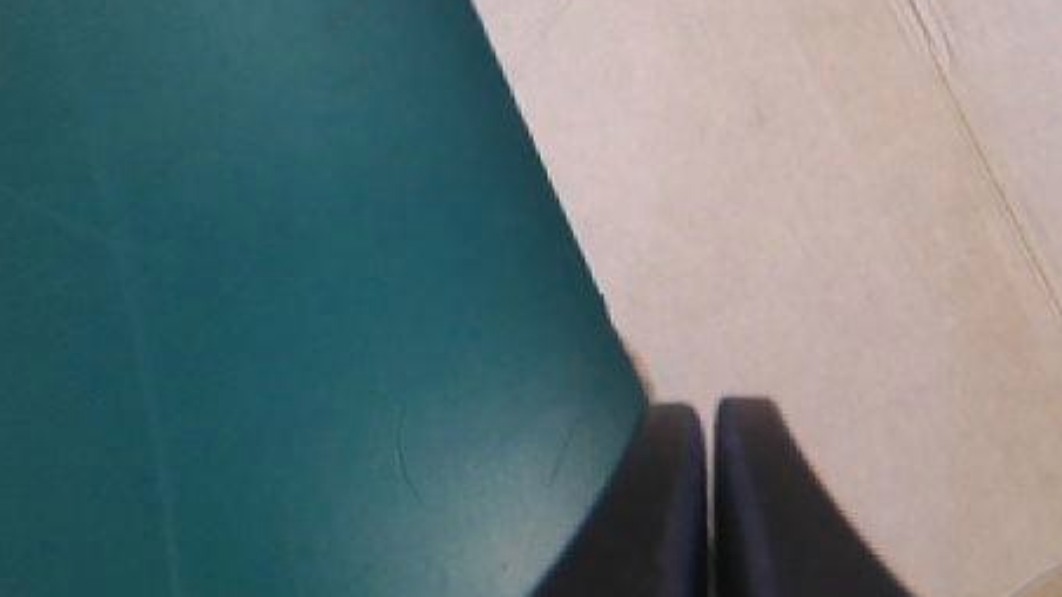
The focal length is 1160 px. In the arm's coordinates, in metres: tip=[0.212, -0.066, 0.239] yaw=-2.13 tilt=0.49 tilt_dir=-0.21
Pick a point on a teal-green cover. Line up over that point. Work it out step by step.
Teal-green cover: at (297, 391)
Spot straight below the gripper: (829, 369)
Error right in the picture ≈ -0.147 m
Error up in the picture ≈ -0.005 m
Picture right, in the arm's axes = (cos(yaw), sin(yaw)) = (cos(-2.13), sin(-2.13)) = (-0.531, -0.848)
Picture up, in the arm's axes = (-sin(yaw), cos(yaw)) = (0.848, -0.531)
Move = error right × picture right + error up × picture up = -0.147 × (-0.531, -0.848) + (-0.005) × (0.848, -0.531) = (0.074, 0.127) m
Goal = tip + move = (0.212, -0.066) + (0.074, 0.127) = (0.286, 0.061) m
Distance to move = √(0.074² + 0.127²) = 0.147 m
Already lined up (within 0.02 m)? 0.147 ≥ 0.02, so no
